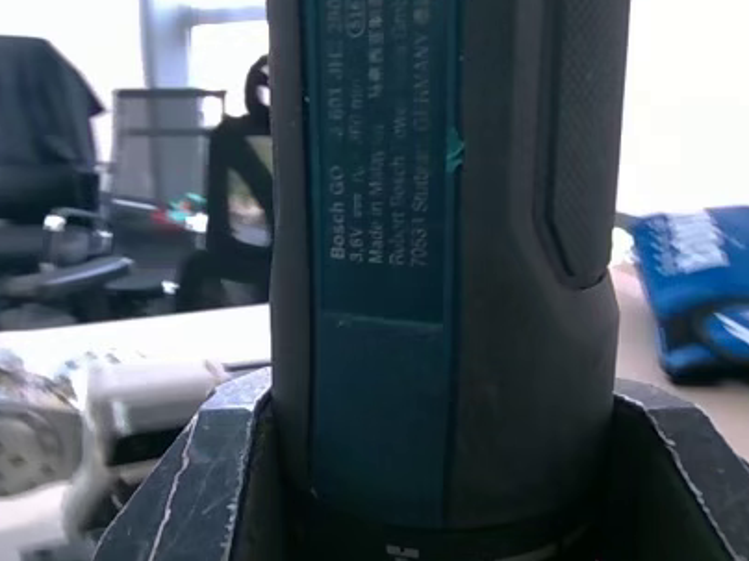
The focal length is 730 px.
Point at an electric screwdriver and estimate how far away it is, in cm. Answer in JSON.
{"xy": [447, 2], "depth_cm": 5.9}
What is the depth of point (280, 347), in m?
0.075
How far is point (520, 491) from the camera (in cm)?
7.1
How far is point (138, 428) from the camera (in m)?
0.292
